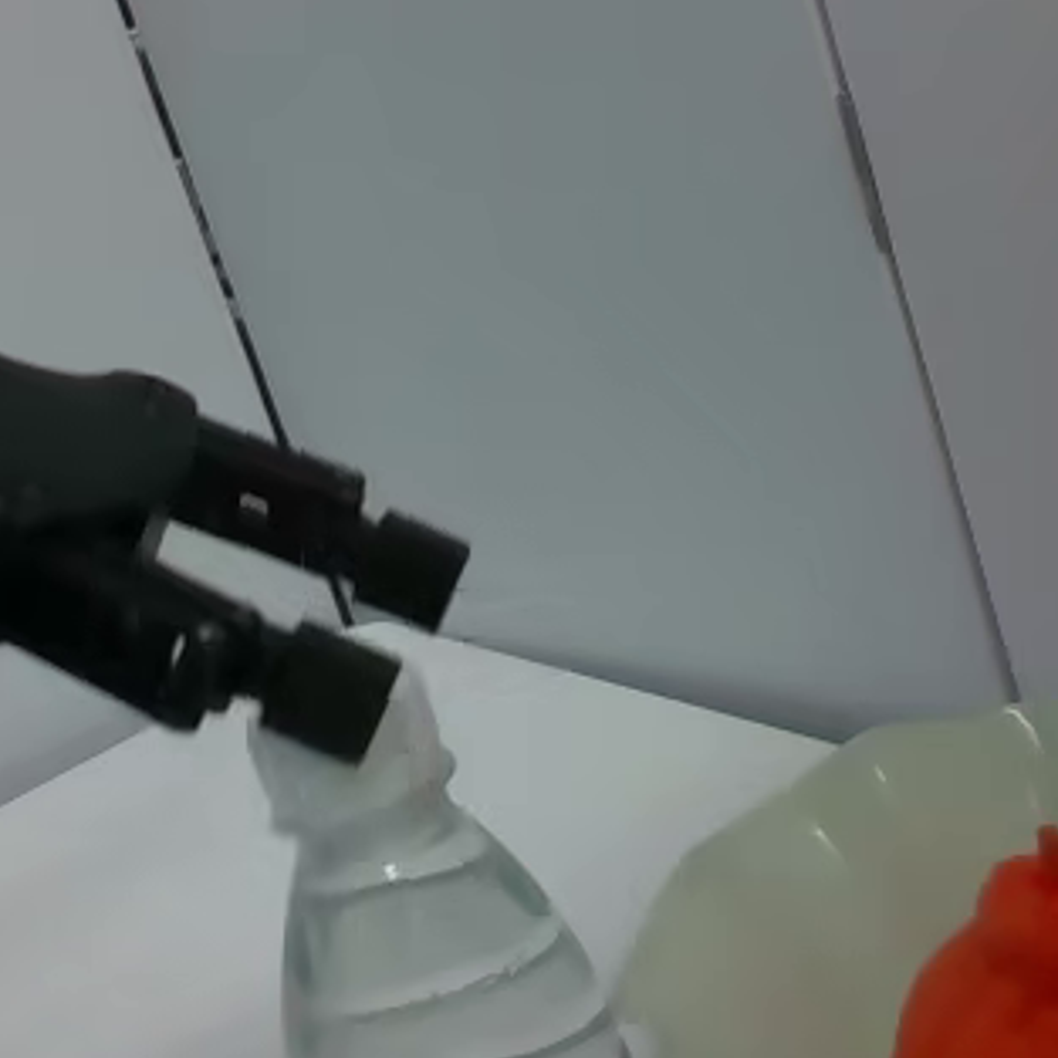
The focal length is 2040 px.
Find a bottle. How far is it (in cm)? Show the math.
Pixel: (437, 1039)
Edges: (282, 1026), (578, 941)
Apparent size = sqrt((578 - 282)**2 + (1026 - 941)**2) = 308 px
Physical size ~ 5.3 cm
Distance = focal length * physical size / apparent size = 2040 * 5.3 / 308 = 35.1 cm
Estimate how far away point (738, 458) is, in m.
0.676
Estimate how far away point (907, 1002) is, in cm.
45.3
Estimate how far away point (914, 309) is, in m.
0.579
